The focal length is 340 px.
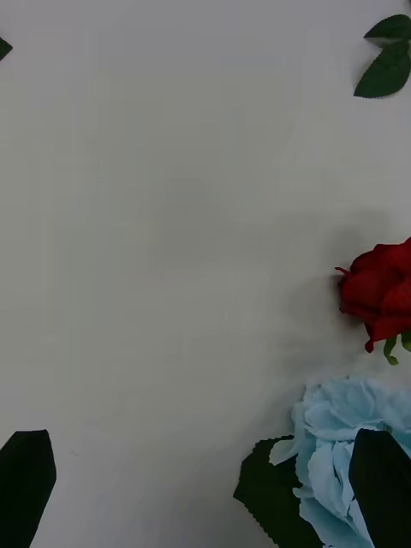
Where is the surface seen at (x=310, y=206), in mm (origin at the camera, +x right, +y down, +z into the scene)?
(94, -60, 296)

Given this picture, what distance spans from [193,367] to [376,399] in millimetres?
130

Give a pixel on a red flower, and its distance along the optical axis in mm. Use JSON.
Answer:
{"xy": [381, 294], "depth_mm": 232}

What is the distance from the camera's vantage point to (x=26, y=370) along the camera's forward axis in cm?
22.7

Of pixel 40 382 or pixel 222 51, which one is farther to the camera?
pixel 222 51

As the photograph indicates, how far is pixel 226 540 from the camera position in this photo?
0.249m

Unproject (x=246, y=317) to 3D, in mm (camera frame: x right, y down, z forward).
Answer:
(34, 35, 271)

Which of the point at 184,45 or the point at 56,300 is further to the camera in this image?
the point at 184,45

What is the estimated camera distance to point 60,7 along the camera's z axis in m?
0.259

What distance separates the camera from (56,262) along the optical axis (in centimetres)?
23.9

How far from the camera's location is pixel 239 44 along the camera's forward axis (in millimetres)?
295

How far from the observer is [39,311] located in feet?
0.765

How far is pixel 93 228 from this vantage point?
0.248m

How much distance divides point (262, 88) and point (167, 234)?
0.160m

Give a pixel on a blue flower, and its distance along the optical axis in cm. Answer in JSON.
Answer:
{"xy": [342, 437], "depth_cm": 20.4}

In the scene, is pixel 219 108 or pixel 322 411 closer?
pixel 322 411

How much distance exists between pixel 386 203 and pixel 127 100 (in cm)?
25.1

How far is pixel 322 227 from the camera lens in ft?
0.974

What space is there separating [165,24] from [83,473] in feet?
1.168
